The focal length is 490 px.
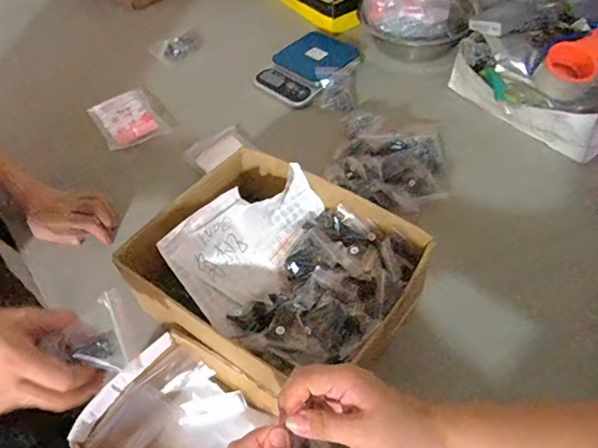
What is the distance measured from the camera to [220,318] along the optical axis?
603 millimetres

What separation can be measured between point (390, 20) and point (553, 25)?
1.064 ft

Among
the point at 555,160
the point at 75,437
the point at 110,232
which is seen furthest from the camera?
the point at 555,160

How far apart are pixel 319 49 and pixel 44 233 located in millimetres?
657

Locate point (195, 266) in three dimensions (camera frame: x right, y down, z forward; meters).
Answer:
(-0.132, 0.054, 0.621)

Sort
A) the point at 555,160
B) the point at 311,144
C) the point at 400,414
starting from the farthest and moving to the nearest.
the point at 311,144, the point at 555,160, the point at 400,414

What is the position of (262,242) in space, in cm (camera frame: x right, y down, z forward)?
(-5.0, 2.5, 65.8)

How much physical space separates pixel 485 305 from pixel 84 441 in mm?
547

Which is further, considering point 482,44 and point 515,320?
point 482,44

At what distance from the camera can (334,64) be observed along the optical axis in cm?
101.1

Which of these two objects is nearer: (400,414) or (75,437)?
(400,414)

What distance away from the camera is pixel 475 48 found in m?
0.860

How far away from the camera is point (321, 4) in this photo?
1.122 meters

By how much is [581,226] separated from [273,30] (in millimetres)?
1078

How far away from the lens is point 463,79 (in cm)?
91.0

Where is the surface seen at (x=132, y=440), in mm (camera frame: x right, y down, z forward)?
(-190, 247, 554)

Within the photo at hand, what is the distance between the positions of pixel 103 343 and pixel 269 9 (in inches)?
49.65

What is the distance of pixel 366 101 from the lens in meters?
0.991

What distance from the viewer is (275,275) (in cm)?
64.6

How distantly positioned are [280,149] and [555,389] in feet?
2.206

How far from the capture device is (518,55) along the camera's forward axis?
2.737 ft

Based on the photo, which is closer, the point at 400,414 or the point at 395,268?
the point at 400,414

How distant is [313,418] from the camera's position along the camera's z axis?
380mm
